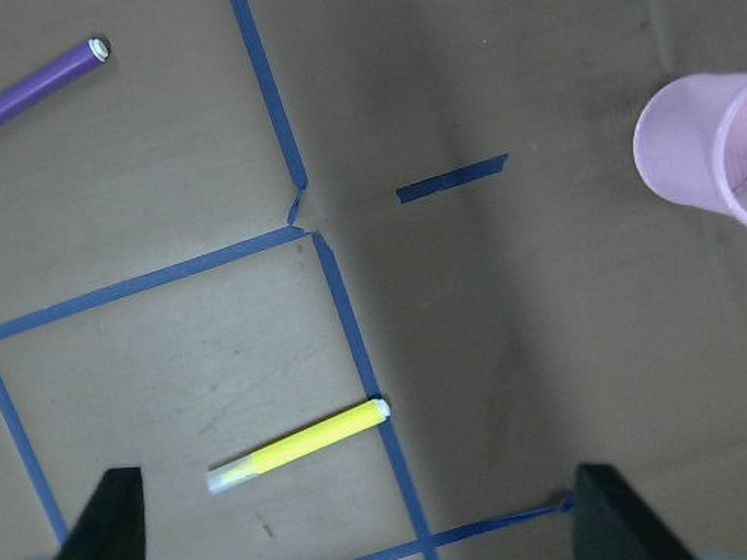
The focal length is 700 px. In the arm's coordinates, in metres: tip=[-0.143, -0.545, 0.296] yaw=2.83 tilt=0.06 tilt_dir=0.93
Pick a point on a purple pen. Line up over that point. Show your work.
Purple pen: pixel (88, 55)
Where the gripper would land: (335, 234)
Gap right in the image ≈ -0.151 m
Gap up in the image ≈ 0.114 m
Image right, in the arm's axes = (cos(yaw), sin(yaw)) = (cos(2.83), sin(2.83)) = (-0.952, 0.307)
Image up, in the arm's axes = (-sin(yaw), cos(yaw)) = (-0.307, -0.952)
Move = gap right × image right + gap up × image up = -0.151 × (-0.952, 0.307) + 0.114 × (-0.307, -0.952) = (0.109, -0.155) m
Goal = tip + move = (-0.143, -0.545) + (0.109, -0.155) = (-0.034, -0.700) m
Distance to move = √(0.109² + (-0.155)²) = 0.189 m
Lined up before the move (within 0.02 m)? 0.189 ≥ 0.02, so no
